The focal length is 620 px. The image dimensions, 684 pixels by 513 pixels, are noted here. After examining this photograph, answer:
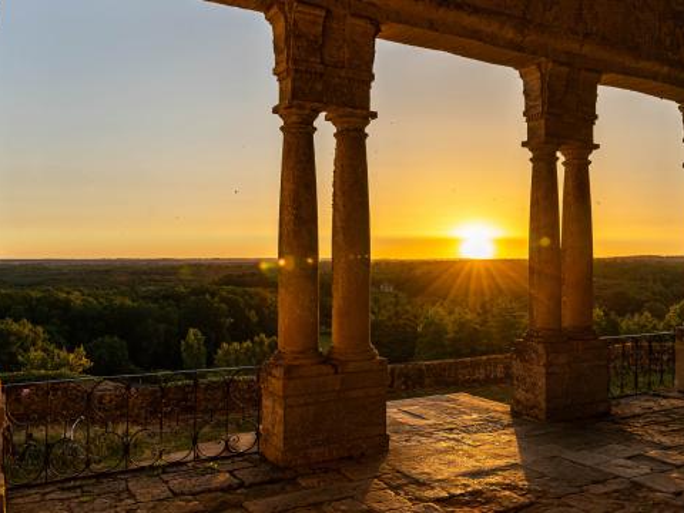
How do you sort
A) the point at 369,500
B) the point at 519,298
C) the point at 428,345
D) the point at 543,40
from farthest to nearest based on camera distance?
the point at 519,298, the point at 428,345, the point at 543,40, the point at 369,500

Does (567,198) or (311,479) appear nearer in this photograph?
(311,479)

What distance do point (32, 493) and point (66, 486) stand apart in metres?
0.28

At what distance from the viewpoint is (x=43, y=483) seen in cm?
603

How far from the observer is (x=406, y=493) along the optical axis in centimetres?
570

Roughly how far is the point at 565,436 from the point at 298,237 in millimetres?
4071

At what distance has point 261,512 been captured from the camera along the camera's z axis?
17.3 feet

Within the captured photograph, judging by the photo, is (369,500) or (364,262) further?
(364,262)

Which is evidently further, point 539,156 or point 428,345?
point 428,345

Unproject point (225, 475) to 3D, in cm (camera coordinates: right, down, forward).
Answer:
(-115, 217, 622)

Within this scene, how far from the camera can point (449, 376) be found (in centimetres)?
1800

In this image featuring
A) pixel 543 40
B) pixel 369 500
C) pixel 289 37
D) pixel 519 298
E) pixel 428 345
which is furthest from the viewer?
pixel 519 298

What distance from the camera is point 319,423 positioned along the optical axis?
21.6ft

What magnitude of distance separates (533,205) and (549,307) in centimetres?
143

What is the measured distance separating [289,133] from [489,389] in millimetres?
12726

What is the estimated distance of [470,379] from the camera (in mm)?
18346

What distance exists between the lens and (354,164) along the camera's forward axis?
22.9 feet

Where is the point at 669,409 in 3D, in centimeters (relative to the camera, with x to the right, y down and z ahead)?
(478, 224, 876)

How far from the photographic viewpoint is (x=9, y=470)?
1049cm

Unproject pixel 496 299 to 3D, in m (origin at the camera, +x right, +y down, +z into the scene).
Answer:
(11.15, 3.13, 43.87)

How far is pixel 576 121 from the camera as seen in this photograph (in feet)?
27.7

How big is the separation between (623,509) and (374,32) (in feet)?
18.0

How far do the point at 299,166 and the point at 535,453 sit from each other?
162 inches
